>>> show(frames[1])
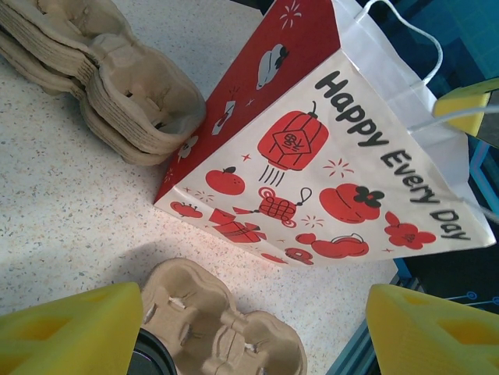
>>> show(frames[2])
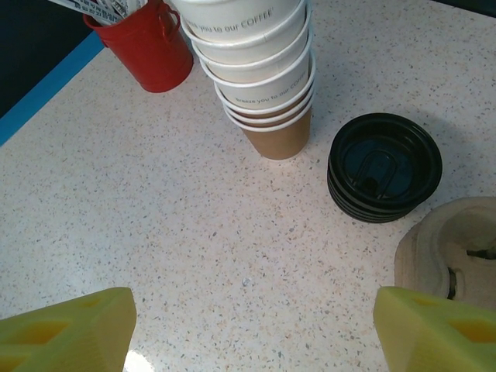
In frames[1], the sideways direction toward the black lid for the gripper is left.
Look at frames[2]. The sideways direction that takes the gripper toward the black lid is right.
